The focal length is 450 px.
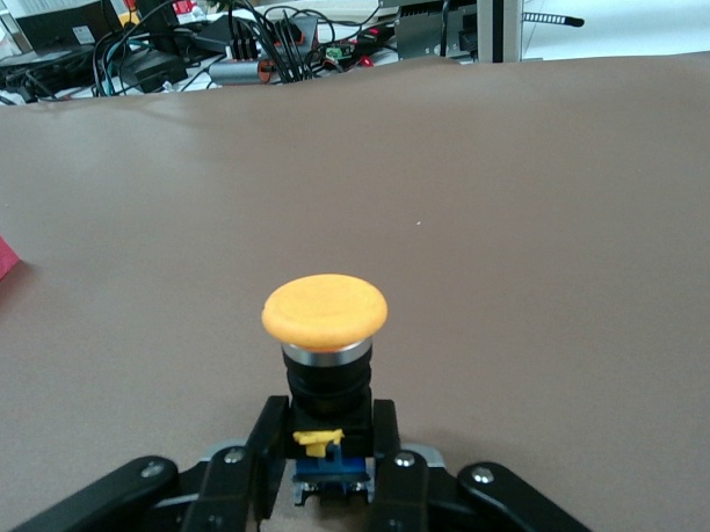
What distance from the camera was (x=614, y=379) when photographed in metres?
0.179

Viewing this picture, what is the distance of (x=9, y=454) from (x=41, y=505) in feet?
0.136

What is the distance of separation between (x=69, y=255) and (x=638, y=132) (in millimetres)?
442

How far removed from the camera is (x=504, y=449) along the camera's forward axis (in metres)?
0.166

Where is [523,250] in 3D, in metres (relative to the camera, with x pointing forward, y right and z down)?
(0.251, 0.095, -0.008)

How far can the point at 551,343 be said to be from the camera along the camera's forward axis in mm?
199

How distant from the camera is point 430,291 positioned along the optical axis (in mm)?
241

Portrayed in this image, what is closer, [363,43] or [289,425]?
[289,425]

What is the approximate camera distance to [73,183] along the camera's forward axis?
473mm

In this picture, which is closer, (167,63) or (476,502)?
(476,502)

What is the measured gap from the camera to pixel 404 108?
448 millimetres

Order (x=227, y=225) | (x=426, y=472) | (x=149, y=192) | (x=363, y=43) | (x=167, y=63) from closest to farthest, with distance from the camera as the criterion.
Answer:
(x=426, y=472)
(x=227, y=225)
(x=149, y=192)
(x=363, y=43)
(x=167, y=63)

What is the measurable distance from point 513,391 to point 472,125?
0.884 ft

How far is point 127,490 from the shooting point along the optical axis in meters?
0.101

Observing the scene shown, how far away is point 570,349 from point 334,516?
0.394ft

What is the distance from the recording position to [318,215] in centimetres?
32.4

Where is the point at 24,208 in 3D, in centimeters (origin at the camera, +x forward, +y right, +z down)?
(44.7, -32.8, -5.8)

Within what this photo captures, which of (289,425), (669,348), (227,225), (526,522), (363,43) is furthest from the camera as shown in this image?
(363,43)

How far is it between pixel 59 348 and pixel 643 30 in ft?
2.136

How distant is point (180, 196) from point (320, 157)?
128mm

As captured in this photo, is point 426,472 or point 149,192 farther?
point 149,192

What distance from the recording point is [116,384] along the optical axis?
9.18 inches

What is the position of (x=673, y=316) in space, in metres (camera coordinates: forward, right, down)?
(0.197, 0.142, 0.023)
